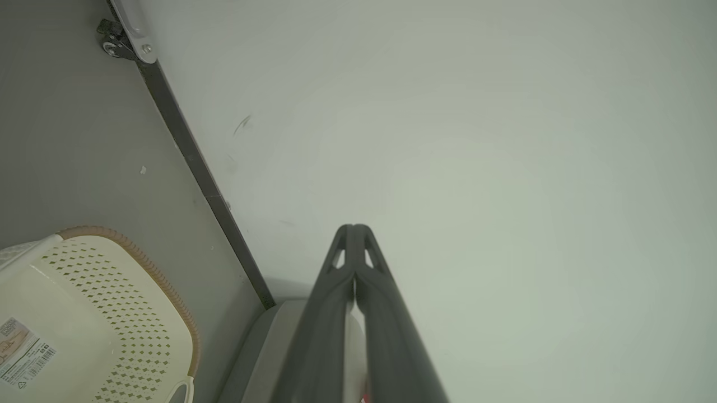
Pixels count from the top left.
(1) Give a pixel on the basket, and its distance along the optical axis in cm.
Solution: (x=112, y=313), 38.6 centimetres
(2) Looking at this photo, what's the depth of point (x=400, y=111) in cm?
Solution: From where the picture was taken, point (x=400, y=111) is about 50.7 centimetres away.
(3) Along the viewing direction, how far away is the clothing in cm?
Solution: The camera can't see the clothing from here.
